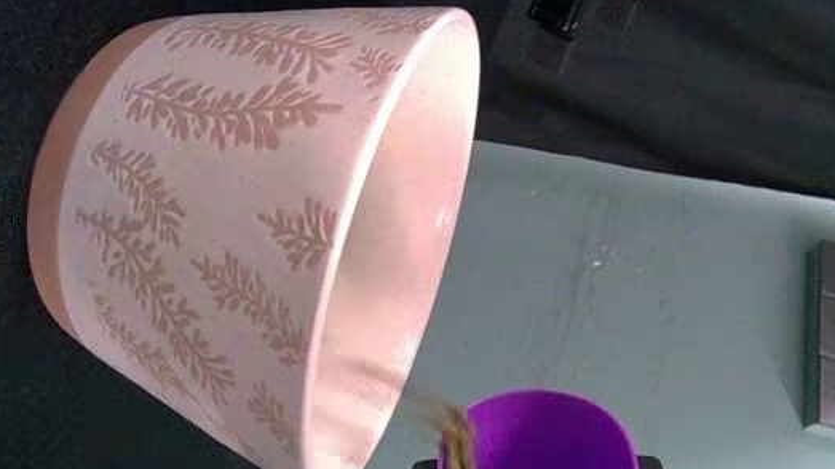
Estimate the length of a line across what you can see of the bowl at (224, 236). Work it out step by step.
Physical size: about 9.6 cm
Edge pixels: (180, 413), (301, 11)
Size in pixels = sqrt((301 - 180)^2 + (413 - 11)^2) = 420 px
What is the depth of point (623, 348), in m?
0.806
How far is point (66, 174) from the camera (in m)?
0.132
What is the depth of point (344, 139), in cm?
11.5
